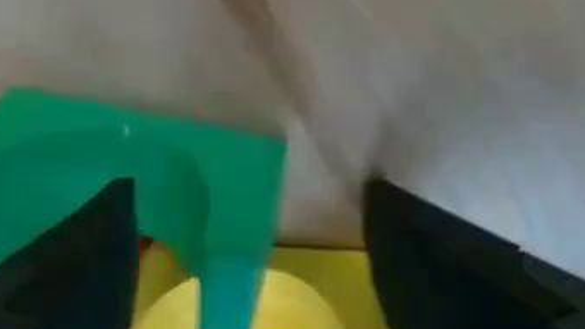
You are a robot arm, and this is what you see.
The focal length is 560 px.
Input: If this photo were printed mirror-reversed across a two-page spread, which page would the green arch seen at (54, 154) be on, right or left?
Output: right
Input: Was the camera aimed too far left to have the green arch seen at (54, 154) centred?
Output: no
